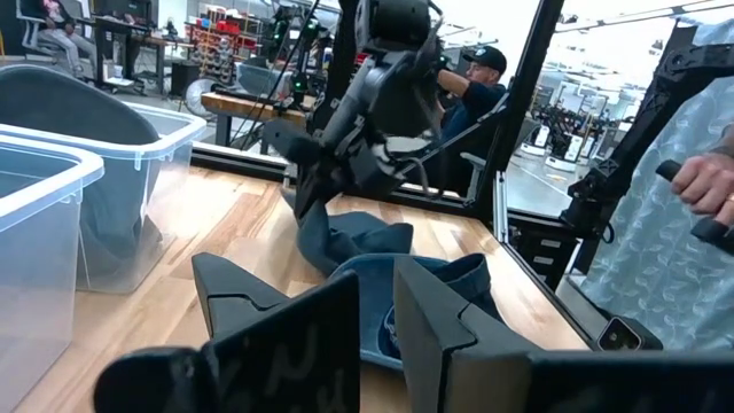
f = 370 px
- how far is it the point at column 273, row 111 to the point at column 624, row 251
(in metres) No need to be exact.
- 2.41 metres
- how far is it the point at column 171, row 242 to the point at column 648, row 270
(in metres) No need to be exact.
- 2.78 metres
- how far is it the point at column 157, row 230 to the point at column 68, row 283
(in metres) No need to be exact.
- 0.11 metres
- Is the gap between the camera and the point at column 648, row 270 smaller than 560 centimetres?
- Yes
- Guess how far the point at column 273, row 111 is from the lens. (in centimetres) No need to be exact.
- 184 centimetres
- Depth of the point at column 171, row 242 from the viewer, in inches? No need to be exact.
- 18 inches
